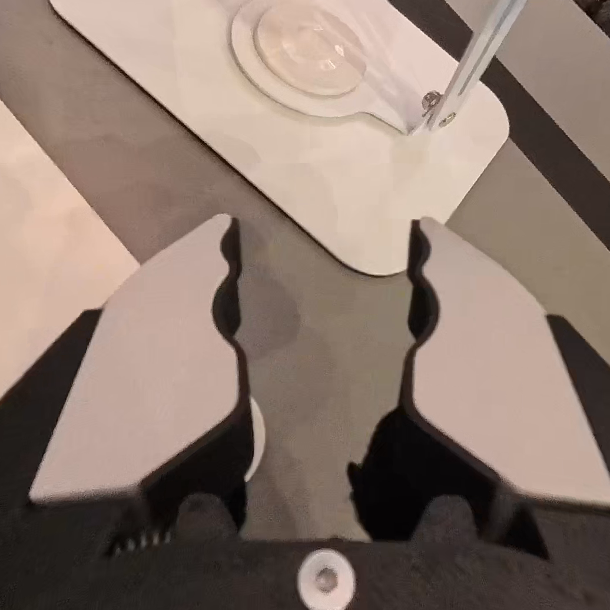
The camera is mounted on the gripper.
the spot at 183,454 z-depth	3 inches
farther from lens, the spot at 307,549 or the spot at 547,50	the spot at 547,50
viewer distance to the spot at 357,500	7 inches
